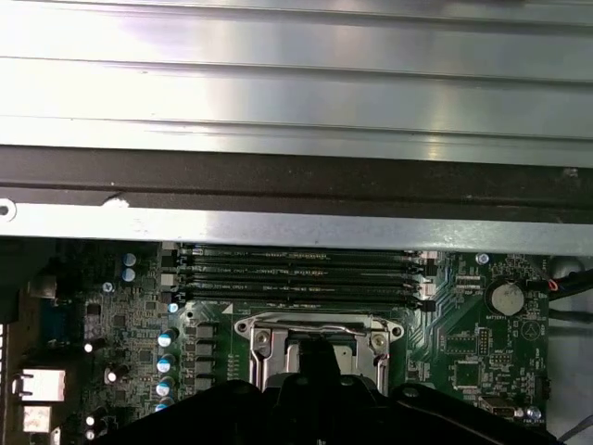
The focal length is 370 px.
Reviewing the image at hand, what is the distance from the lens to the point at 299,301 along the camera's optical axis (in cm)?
22.0

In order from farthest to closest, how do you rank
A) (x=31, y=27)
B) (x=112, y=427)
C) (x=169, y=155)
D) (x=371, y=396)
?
1. (x=31, y=27)
2. (x=112, y=427)
3. (x=371, y=396)
4. (x=169, y=155)

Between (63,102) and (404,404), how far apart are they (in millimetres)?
273

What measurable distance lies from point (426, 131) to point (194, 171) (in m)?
0.214

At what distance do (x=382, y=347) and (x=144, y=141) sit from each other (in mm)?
204

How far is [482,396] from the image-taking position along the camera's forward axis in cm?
22.4

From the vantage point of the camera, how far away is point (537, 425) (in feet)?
0.736

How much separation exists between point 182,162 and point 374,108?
20.3 centimetres

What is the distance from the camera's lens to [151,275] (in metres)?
0.222

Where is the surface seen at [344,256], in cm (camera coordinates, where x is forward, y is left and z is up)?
(22.3, -3.0, -1.6)

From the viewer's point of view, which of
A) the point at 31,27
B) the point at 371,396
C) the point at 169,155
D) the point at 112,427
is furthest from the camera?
the point at 31,27

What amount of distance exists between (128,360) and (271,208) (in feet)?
0.633

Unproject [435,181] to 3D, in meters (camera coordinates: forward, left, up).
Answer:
(0.074, -0.029, 0.010)

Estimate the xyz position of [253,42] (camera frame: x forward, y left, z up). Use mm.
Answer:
(248, 28, 127)

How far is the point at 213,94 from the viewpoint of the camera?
248 mm

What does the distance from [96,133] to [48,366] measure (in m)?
0.148

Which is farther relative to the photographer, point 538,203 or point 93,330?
point 93,330

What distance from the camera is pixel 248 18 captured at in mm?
247

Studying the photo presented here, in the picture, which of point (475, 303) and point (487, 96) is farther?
point (487, 96)

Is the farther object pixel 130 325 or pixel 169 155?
pixel 130 325

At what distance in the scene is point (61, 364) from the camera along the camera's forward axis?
19.6cm

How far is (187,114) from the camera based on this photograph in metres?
0.248

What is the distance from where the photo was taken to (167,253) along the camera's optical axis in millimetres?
204
